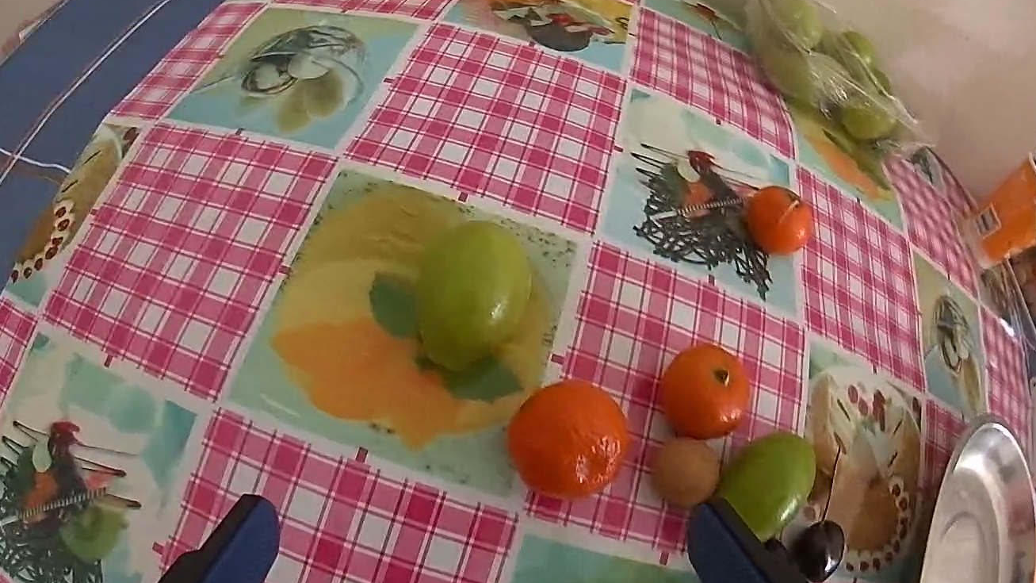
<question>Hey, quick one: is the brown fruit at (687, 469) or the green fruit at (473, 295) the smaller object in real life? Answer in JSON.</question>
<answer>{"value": "brown fruit"}</answer>
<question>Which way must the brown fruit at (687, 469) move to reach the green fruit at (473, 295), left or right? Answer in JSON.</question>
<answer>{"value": "left"}</answer>
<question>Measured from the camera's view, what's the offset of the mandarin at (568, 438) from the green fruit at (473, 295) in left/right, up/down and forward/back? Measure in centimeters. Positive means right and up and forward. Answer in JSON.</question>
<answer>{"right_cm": 2.9, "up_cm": -4.5, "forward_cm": -1.5}</answer>
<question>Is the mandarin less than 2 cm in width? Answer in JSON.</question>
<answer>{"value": false}</answer>
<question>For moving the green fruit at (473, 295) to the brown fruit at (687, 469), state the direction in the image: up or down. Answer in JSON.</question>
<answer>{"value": "down"}</answer>
